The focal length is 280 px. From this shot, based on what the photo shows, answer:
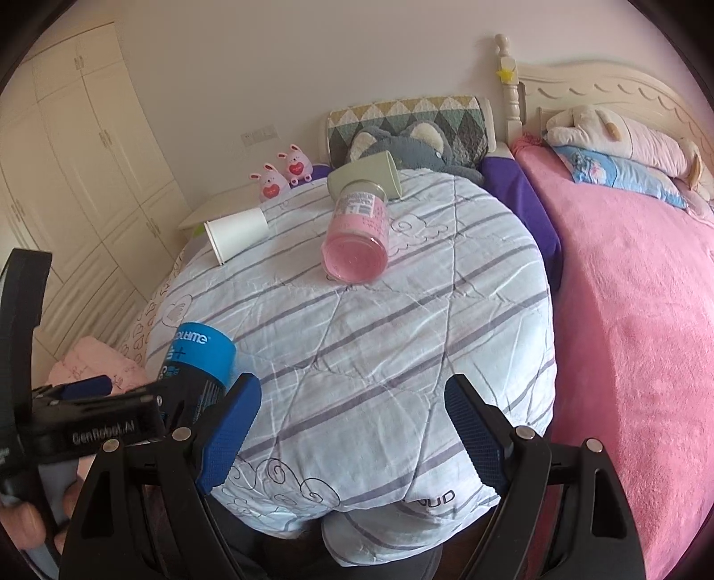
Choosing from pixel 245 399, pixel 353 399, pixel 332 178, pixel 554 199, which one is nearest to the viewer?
pixel 245 399

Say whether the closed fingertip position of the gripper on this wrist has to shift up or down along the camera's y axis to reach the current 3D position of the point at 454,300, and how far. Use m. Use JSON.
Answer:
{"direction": "up", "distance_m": 0.042}

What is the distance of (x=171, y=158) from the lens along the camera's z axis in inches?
61.02

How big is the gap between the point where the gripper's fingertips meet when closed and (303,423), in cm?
9.1

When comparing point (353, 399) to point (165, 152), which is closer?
point (353, 399)

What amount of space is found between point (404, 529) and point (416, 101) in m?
1.294

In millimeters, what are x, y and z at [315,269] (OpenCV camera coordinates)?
(-43, -44, 329)

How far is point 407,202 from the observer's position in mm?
383

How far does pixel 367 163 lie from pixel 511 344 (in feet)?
1.038

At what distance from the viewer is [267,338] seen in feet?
0.877

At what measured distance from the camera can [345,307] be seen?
27.0 cm

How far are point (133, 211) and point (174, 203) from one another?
39.3 cm

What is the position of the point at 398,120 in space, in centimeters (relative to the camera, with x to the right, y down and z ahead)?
(18.6, -74.0, 90.6)

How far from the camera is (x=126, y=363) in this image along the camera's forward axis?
2.332 ft

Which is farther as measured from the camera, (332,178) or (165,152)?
(165,152)

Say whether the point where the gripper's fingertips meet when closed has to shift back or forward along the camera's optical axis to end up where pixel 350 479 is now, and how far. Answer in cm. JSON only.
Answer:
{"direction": "forward", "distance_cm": 3.2}

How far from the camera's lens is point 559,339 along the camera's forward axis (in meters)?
0.469

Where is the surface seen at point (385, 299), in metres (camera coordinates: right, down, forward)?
(0.032, -0.007, 0.263)

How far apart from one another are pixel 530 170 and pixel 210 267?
0.974 m

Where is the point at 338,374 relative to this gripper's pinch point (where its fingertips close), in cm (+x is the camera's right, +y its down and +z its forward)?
(-1.2, 1.9, 8.7)

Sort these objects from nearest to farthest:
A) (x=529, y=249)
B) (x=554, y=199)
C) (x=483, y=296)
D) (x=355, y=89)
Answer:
(x=483, y=296)
(x=529, y=249)
(x=554, y=199)
(x=355, y=89)

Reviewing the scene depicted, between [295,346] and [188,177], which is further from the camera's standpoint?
[188,177]

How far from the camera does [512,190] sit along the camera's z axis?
611 millimetres

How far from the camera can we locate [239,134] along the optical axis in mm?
1324

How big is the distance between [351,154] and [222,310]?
902 mm

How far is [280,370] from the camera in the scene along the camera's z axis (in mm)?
236

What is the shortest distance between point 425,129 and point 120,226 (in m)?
1.926
